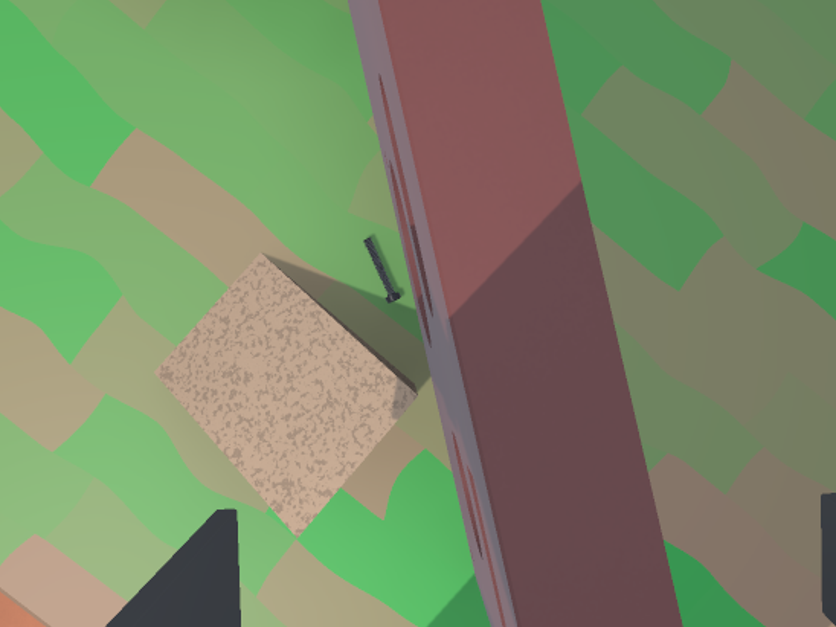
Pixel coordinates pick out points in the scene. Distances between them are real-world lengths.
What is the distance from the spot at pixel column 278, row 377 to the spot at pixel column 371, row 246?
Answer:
50 millimetres
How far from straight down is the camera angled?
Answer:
2 deg
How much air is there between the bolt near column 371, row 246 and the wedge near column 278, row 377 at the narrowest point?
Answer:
14 millimetres
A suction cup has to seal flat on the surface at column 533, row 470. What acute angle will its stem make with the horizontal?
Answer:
90 deg
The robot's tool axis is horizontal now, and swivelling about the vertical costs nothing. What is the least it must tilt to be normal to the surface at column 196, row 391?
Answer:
58 deg
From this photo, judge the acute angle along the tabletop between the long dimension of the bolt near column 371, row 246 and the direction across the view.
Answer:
66 deg
